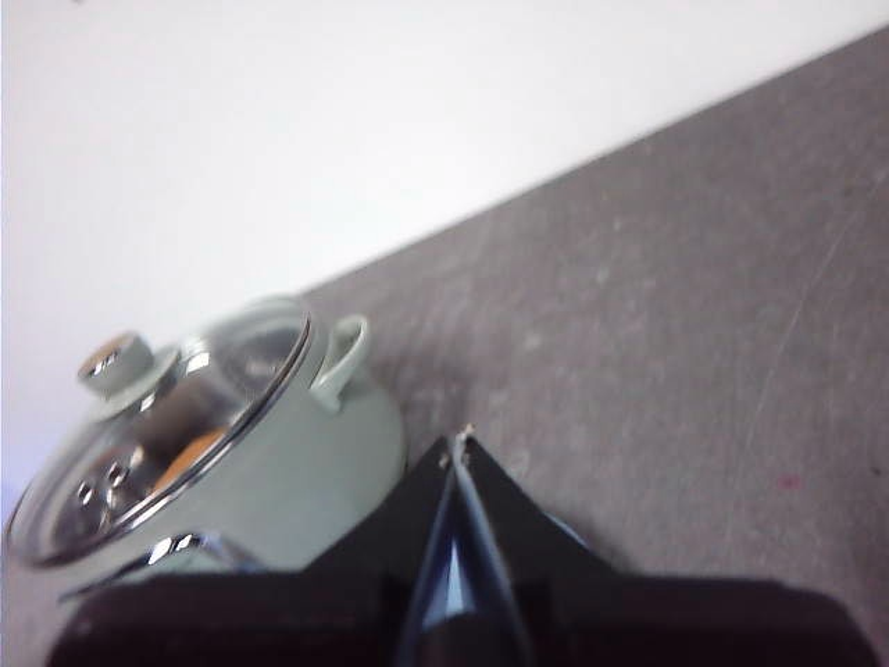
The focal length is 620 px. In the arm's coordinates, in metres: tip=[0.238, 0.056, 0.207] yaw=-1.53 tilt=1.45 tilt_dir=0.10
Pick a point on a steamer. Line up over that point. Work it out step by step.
Steamer: pixel (238, 460)
Going straight down, the gripper lands: below the picture
Error right in the picture ≈ -0.170 m
Error up in the picture ≈ 0.162 m
Picture right, in the arm's axes = (cos(yaw), sin(yaw)) = (cos(-1.53), sin(-1.53)) = (0.041, -0.999)
Picture up, in the arm's axes = (-sin(yaw), cos(yaw)) = (0.999, 0.041)
Move = error right * picture right + error up * picture up = -0.170 * (0.041, -0.999) + 0.162 * (0.999, 0.041) = (0.155, 0.176) m
Target = tip + move = (0.238, 0.056) + (0.155, 0.176) = (0.393, 0.232) m
Distance to move = sqrt(0.155^2 + 0.176^2) = 0.235 m
Lined up before moving (within 0.02 m)? 0.235 >= 0.02, so no
